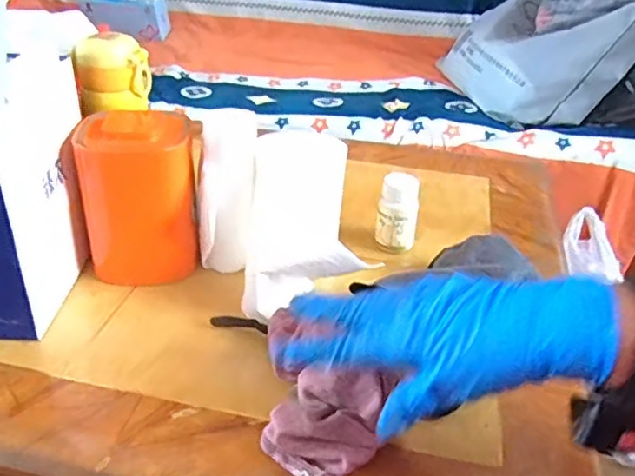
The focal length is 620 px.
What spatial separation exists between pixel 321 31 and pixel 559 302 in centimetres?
136.3

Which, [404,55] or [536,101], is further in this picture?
[404,55]

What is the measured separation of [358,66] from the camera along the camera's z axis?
156.8 centimetres

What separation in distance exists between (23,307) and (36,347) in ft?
0.121

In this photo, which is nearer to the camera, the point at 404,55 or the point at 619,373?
the point at 619,373

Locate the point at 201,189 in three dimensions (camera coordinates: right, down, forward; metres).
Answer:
(-0.109, -0.046, 0.588)

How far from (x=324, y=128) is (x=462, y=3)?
0.570m

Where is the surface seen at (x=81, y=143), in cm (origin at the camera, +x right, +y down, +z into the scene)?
(-20.8, -8.3, 54.8)

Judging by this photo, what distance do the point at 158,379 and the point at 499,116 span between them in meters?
0.970

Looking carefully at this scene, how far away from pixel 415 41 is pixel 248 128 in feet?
3.579

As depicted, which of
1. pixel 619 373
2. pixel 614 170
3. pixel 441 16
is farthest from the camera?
pixel 441 16

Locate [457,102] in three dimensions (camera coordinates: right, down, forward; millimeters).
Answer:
(294, -286, 1307)

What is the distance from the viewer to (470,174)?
33.63 inches

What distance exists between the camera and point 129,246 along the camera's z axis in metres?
0.606

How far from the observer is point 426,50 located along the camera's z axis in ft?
5.090

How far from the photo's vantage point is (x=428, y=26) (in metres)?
1.560

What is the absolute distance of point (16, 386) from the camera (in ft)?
1.616

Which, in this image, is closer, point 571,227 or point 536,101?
point 571,227

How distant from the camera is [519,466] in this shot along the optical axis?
1.449 feet

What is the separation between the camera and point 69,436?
456mm

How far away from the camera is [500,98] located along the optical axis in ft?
4.105

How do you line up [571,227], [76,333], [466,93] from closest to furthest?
[76,333], [571,227], [466,93]

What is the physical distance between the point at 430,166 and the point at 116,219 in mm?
454
